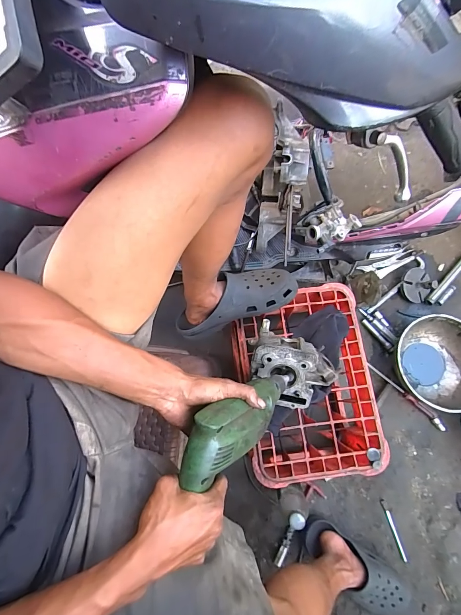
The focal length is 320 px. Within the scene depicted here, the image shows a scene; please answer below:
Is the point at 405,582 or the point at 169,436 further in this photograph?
the point at 405,582

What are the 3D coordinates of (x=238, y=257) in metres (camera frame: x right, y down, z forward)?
(0.020, -0.138, 0.879)

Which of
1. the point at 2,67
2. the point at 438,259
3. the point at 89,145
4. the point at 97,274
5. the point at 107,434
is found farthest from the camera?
the point at 438,259

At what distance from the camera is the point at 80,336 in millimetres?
331

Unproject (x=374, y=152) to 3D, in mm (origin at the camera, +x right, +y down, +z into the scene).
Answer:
(484, -523, 1085)

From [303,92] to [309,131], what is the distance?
57.6 centimetres

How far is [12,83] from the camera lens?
228mm

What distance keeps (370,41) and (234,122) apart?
0.118 metres

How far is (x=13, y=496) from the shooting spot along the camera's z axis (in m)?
0.285

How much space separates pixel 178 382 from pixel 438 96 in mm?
370

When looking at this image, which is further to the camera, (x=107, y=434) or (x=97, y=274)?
(x=107, y=434)

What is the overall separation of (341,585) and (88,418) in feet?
2.315

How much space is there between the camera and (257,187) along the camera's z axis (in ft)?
2.915

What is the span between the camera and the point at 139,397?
371 mm

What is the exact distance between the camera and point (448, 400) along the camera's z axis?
2.934ft

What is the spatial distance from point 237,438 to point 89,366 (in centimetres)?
18.9

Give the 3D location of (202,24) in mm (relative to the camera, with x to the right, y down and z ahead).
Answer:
(-19, -188, 211)

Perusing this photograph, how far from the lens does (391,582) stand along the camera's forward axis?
76.0 centimetres

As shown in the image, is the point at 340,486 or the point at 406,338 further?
the point at 406,338

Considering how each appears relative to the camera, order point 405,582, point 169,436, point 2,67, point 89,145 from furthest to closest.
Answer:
1. point 405,582
2. point 169,436
3. point 89,145
4. point 2,67

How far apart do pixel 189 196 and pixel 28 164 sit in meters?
0.173

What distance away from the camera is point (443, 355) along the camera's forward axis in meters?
0.948

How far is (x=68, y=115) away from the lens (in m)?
0.281
